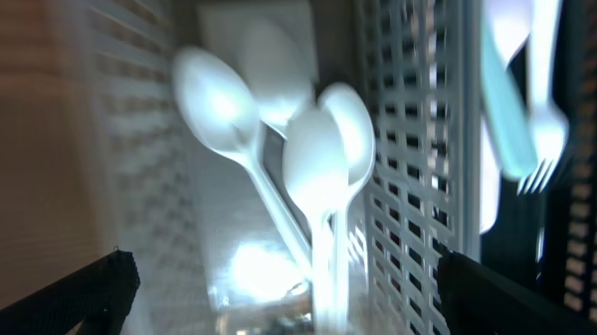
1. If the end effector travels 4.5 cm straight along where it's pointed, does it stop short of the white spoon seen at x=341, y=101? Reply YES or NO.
YES
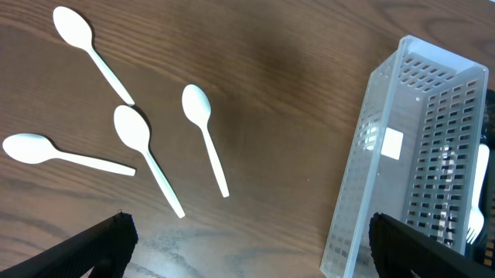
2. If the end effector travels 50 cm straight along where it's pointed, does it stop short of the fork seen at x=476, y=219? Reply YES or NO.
NO
